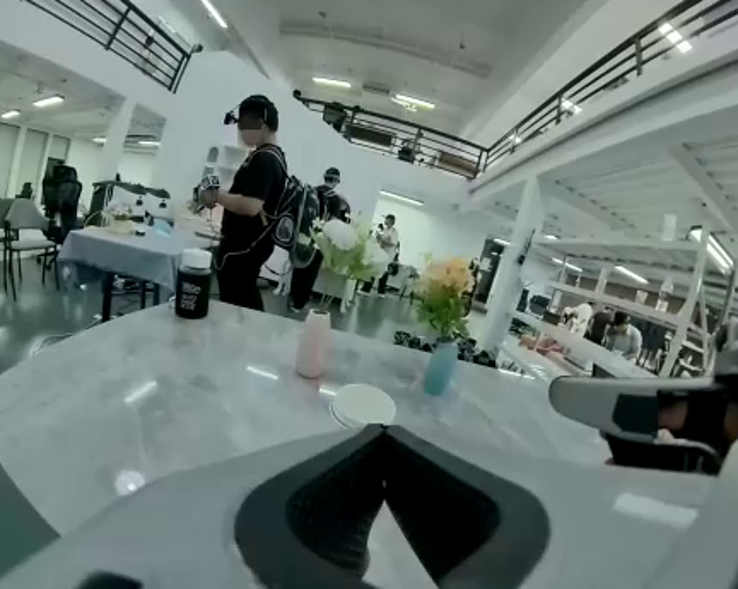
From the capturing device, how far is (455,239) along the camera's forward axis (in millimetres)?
5491

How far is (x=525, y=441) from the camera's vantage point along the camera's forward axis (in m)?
0.41

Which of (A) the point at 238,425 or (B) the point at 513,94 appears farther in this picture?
(B) the point at 513,94

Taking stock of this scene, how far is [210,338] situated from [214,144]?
400.2cm

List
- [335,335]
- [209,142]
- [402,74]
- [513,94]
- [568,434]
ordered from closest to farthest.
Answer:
[568,434] → [335,335] → [209,142] → [513,94] → [402,74]

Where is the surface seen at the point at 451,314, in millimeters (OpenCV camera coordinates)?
(167, 41, 505)

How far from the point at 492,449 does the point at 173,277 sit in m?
1.34

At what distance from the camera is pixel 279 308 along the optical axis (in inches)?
114.35

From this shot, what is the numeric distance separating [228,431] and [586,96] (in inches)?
152.68

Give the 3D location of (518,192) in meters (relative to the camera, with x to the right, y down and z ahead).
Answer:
(2.183, -1.530, 3.321)

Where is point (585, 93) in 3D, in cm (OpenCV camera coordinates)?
(252.5, -244.1, 201.5)

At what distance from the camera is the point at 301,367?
468 mm

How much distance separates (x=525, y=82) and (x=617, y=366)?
5.01 m

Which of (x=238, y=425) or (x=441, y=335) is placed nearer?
(x=238, y=425)

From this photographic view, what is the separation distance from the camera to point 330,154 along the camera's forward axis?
3437 millimetres

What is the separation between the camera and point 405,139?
15.679 ft

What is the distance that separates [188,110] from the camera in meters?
3.05

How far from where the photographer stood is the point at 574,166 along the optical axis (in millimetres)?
1979

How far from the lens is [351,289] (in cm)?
353.2

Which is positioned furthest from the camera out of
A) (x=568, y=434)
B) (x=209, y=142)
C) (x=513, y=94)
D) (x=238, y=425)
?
(x=513, y=94)

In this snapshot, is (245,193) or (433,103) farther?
(433,103)

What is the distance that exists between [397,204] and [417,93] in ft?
11.63

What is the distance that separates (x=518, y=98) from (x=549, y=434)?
6032 millimetres
